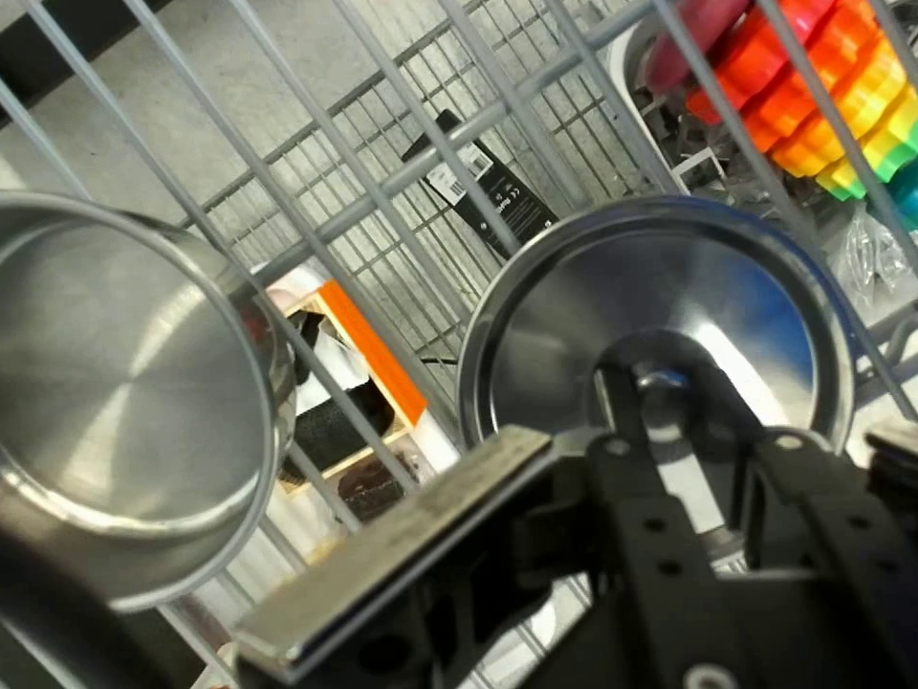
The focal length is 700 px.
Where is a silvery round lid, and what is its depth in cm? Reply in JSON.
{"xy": [658, 278], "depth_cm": 17.9}
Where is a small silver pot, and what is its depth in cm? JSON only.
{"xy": [114, 386], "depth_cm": 18.4}
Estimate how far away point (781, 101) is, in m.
0.503
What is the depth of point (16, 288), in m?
0.177
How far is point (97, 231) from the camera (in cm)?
17.1
